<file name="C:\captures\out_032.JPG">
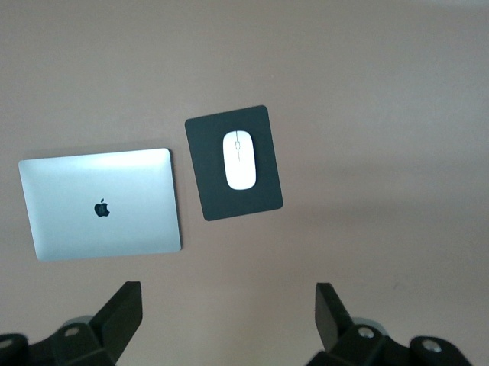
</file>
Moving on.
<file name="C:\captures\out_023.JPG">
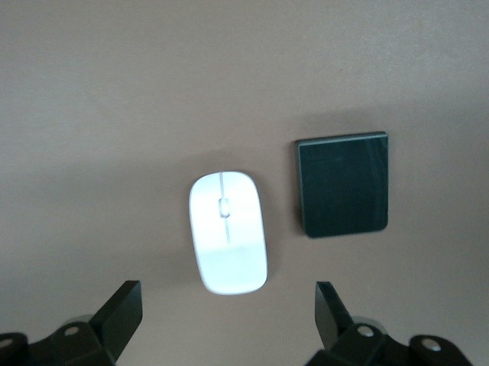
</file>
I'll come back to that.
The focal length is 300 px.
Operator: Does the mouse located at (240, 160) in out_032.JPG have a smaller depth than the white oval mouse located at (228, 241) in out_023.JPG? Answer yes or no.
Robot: no
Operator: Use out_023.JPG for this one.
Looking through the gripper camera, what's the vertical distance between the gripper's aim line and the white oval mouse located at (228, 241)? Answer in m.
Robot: up by 0.011 metres
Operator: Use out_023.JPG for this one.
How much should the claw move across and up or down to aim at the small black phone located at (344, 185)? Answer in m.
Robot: right by 0.089 metres / up by 0.056 metres
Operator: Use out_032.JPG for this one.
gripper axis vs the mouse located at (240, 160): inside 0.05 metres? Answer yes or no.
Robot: no
